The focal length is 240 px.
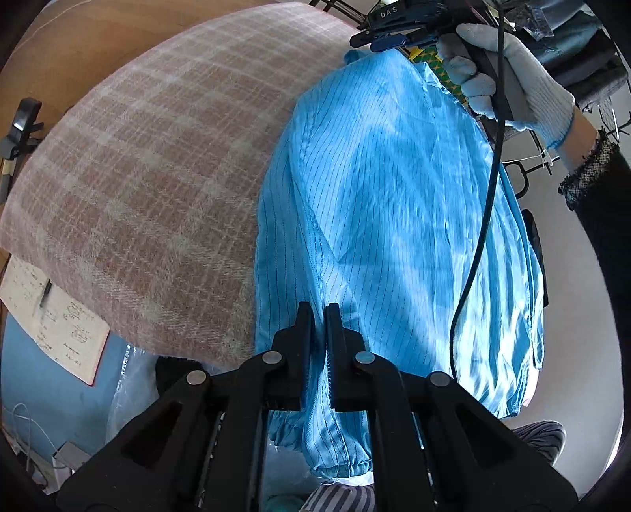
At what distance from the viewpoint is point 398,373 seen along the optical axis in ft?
0.219

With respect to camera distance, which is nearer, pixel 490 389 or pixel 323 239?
pixel 323 239

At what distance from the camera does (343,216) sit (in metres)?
0.165

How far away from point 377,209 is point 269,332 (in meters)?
0.122

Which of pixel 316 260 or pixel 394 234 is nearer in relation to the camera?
pixel 316 260

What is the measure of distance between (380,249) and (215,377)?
138 millimetres

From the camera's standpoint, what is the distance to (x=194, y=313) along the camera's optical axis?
11.1 cm

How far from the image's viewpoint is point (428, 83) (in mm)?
400

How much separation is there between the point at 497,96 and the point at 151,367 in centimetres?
32.9

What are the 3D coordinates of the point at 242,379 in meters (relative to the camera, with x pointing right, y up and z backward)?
(-0.022, -0.039, -0.064)

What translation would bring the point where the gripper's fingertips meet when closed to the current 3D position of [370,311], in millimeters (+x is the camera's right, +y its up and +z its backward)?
(36, -7, -25)

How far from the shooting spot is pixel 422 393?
6.2cm

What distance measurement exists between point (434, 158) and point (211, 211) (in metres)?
0.273

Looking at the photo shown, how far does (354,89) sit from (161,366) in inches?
10.28

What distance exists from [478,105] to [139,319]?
0.311 metres

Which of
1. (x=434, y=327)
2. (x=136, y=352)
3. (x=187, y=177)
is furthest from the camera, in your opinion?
(x=434, y=327)

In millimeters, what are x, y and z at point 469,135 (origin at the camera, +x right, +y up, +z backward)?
(318, 236, -390)

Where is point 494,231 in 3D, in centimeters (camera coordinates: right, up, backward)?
(29.2, 2.9, -31.9)

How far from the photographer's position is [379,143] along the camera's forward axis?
0.212 m

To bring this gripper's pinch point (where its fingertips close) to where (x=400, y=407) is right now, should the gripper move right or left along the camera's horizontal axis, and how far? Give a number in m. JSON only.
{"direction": "right", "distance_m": 0.023}

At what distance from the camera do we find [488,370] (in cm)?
21.1

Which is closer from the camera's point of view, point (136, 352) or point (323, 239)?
point (136, 352)

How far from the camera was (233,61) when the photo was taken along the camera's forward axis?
0.174m

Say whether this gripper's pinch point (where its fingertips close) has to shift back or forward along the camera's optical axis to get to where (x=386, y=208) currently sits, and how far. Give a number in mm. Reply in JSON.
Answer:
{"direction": "forward", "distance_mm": 58}

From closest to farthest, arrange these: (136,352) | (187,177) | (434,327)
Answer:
(136,352) < (187,177) < (434,327)

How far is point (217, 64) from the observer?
6.46 inches

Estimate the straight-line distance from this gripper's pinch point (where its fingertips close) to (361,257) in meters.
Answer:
0.054
